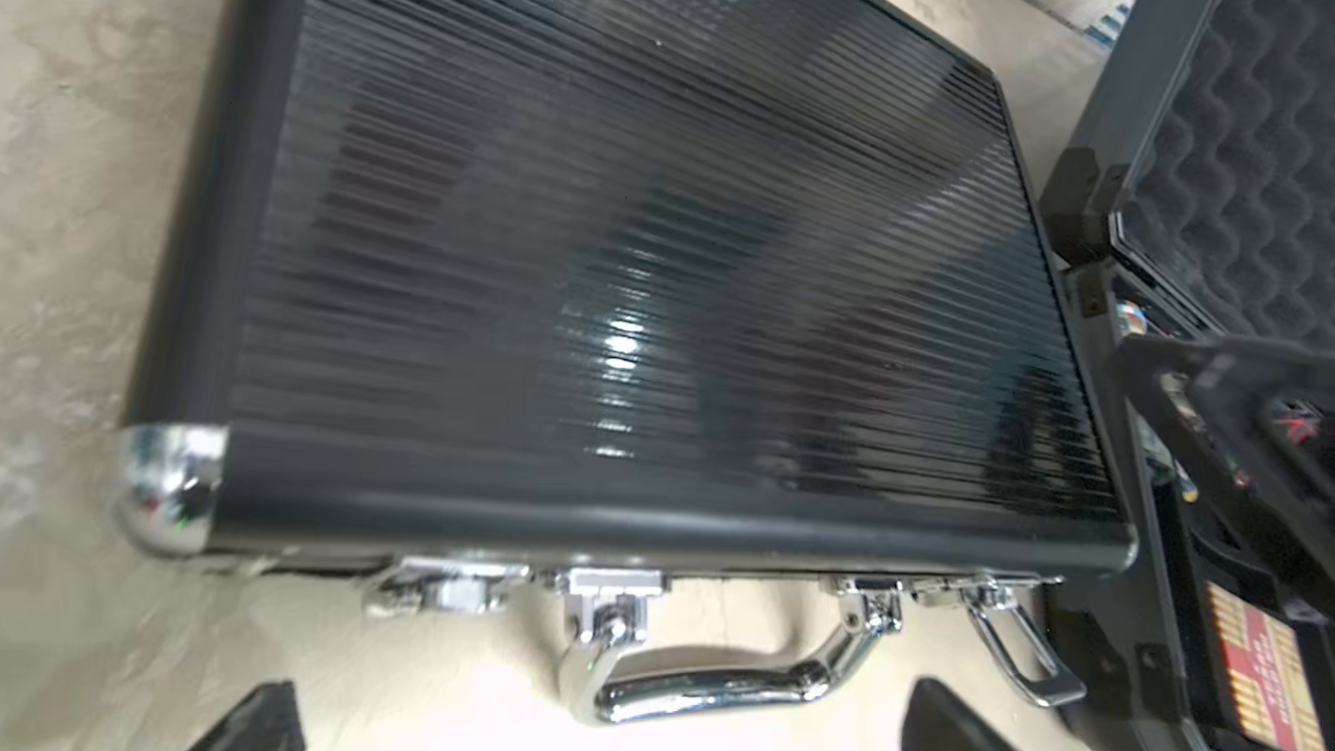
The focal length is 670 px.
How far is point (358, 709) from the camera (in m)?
0.150
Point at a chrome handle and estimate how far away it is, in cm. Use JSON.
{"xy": [604, 605], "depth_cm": 15.9}
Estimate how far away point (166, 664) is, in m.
0.136
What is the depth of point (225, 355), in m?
0.108
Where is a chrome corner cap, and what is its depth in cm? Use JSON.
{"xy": [171, 456], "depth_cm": 10.1}
